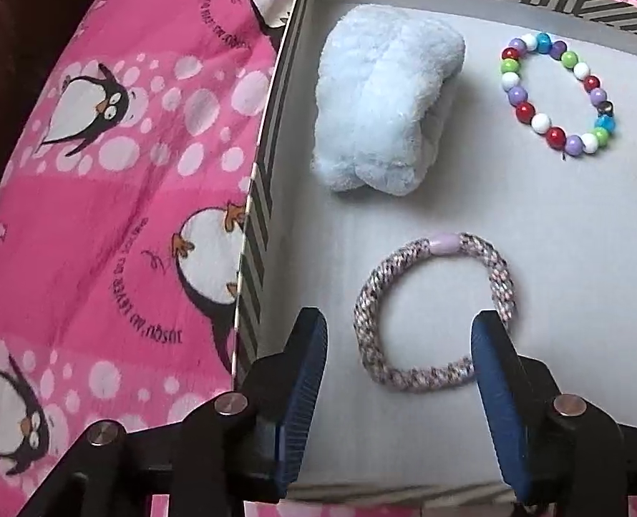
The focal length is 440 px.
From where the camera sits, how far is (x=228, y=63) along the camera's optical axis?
0.623 ft

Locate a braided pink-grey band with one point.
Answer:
(433, 313)

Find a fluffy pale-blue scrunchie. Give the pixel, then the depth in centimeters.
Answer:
(384, 108), 13.0 centimeters

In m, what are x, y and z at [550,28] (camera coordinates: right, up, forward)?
(0.123, 0.126, 0.193)

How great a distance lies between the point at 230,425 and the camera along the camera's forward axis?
0.078 meters

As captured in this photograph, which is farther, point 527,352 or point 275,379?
point 527,352

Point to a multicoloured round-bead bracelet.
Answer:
(557, 94)

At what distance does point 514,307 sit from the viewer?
0.494ft

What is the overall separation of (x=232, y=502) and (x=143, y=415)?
99mm

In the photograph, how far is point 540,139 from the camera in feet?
0.579

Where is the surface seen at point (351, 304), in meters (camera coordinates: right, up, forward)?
(0.011, -0.017, 0.157)

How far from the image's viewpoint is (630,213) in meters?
0.164

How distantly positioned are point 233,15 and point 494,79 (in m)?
0.134

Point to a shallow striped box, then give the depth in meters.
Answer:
[603, 3], 0.169 meters

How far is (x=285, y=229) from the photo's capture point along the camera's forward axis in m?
0.161

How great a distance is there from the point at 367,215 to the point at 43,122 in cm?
16.5

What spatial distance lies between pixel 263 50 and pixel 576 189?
0.161 m

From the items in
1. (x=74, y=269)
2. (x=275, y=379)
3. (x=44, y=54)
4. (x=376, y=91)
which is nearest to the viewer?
(x=275, y=379)

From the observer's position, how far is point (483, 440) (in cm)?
14.1

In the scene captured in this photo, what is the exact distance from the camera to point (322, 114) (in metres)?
0.146

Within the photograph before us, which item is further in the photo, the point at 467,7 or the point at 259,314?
the point at 467,7
